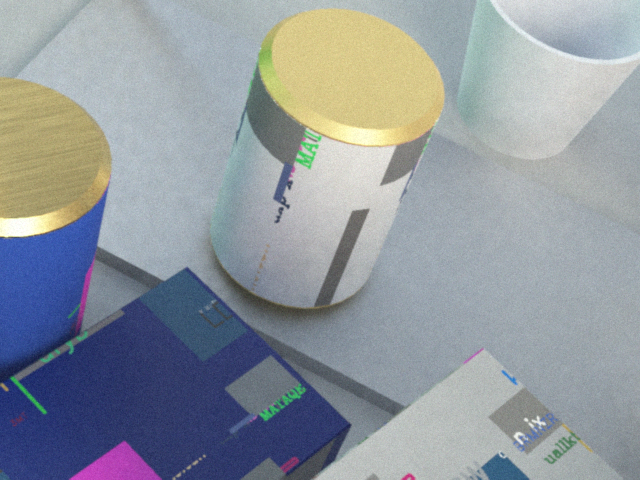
Would the can at (x=323, y=155) be farther from the viewpoint than the surface at (x=588, y=290)? (yes/no)
No.
How far away does the surface at (x=287, y=88) sit from the point where this was shot?
0.509 m.
which is nearer, the surface at (x=104, y=457) or the surface at (x=392, y=247)
The surface at (x=104, y=457).
The surface at (x=223, y=405) is how far from the camera?
0.510 m.
which one is more distant the surface at (x=491, y=460) or the surface at (x=100, y=298)
The surface at (x=100, y=298).
Find the distance between the can at (x=323, y=155) and the surface at (x=100, y=298).
0.126 m.
I need the actual distance from the surface at (x=287, y=88) to the surface at (x=104, y=457), not the on-screen one.
0.149 m.
How far do you reckon the surface at (x=491, y=460) is from the surface at (x=588, y=290)?
0.273 m.
